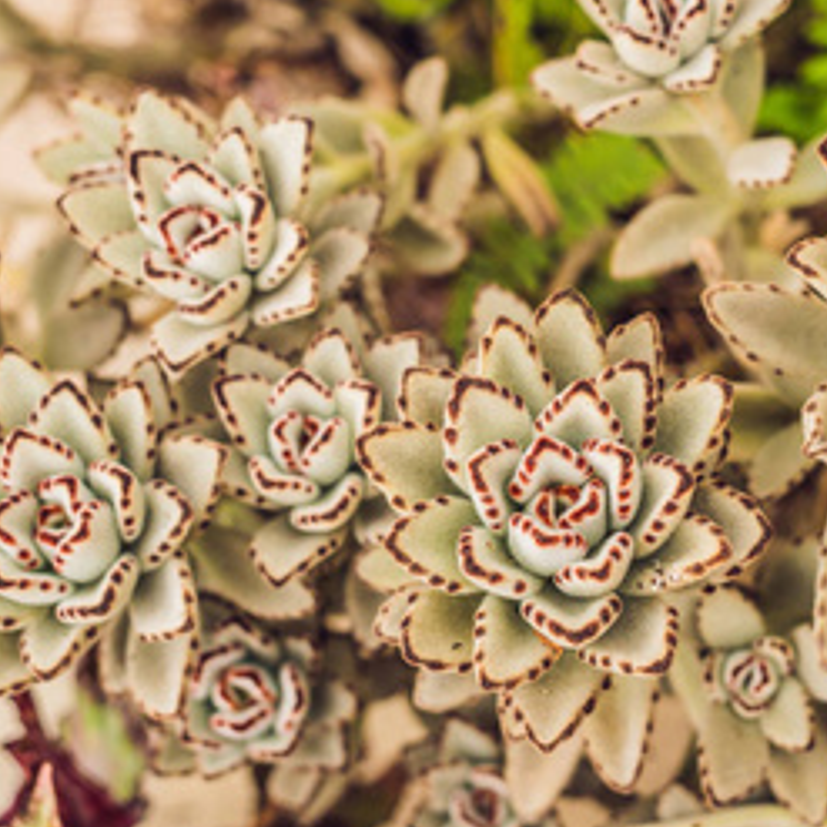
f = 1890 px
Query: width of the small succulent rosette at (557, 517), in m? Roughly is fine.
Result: It measures about 0.08 m.
